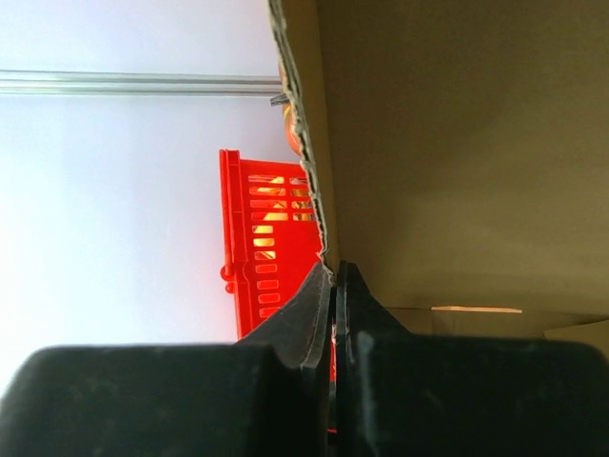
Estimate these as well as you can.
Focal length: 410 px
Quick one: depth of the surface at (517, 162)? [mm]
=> 154 mm.
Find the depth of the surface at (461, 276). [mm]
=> 227 mm.
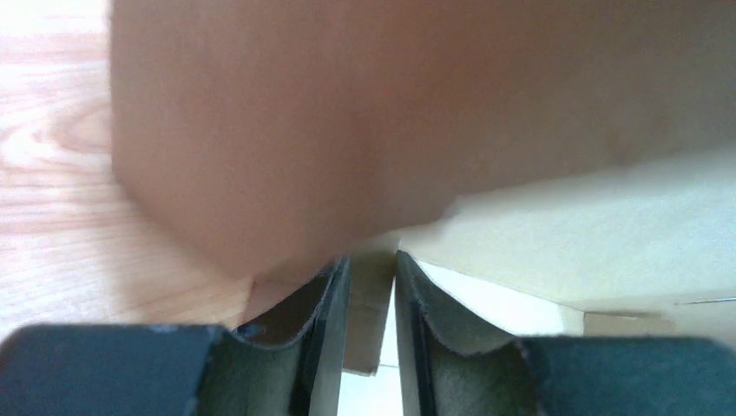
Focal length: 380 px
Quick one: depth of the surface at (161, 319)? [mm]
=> 139 mm.
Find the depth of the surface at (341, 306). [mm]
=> 110 mm.
